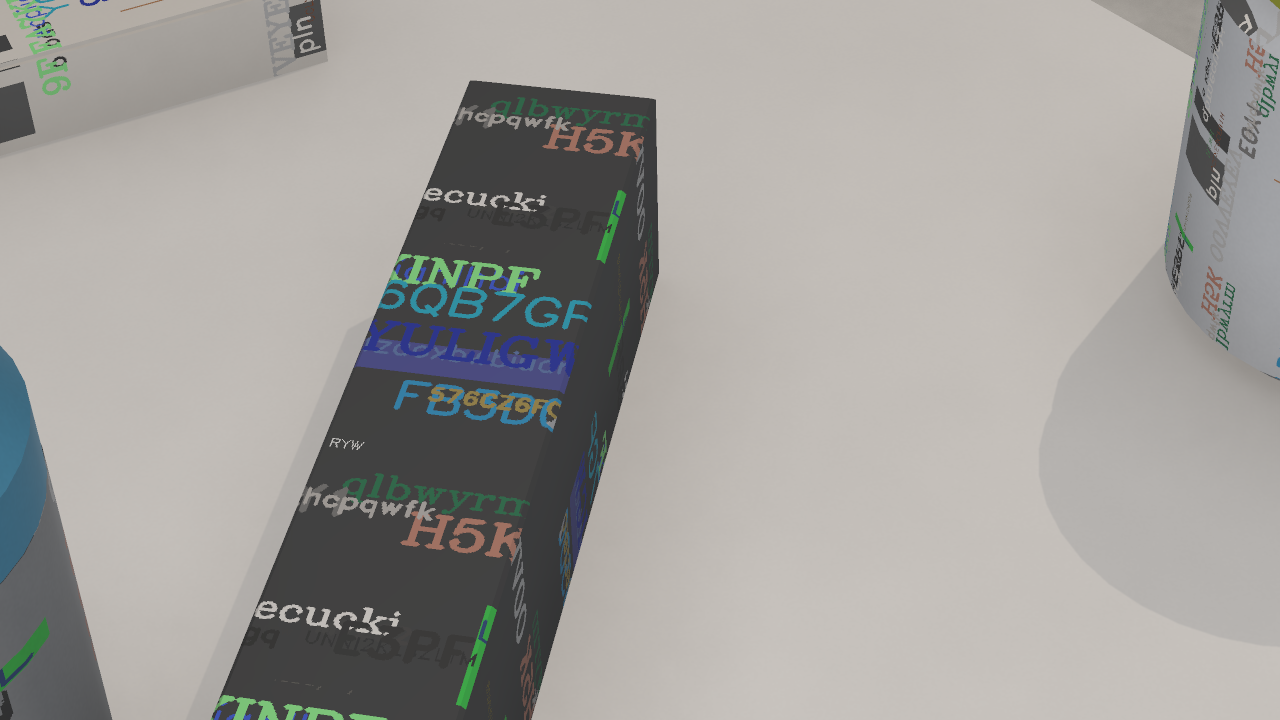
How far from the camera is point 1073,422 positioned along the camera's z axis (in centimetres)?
48.8

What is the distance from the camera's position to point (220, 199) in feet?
1.786

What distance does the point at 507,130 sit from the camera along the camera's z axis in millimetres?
484

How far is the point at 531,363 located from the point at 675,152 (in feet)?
0.429

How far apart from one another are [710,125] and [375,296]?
91mm

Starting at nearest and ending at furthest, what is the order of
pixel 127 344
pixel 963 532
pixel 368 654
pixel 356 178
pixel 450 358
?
pixel 368 654 < pixel 450 358 < pixel 963 532 < pixel 127 344 < pixel 356 178

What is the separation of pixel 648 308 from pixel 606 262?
0.058 metres

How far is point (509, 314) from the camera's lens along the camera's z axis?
44.4 cm

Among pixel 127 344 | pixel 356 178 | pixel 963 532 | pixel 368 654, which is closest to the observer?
pixel 368 654

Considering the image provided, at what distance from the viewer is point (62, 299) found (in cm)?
52.1

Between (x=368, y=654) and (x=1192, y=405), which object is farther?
(x=1192, y=405)

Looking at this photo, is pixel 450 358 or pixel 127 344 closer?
pixel 450 358

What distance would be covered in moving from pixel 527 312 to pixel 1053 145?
0.528ft

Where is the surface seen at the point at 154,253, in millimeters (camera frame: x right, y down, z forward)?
(-104, -23, 531)

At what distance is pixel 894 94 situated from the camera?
56.8 cm

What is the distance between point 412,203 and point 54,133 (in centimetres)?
8.6

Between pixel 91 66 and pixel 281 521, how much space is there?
137 millimetres

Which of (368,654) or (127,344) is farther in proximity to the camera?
(127,344)

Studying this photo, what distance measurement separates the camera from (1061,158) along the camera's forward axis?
549 millimetres

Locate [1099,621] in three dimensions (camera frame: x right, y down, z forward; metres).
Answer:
(0.083, 0.047, 0.450)

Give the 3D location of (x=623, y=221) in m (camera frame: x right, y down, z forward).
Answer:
(-0.003, -0.026, 0.470)

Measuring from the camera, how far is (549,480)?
1.397ft

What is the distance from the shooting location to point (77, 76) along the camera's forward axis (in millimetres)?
553
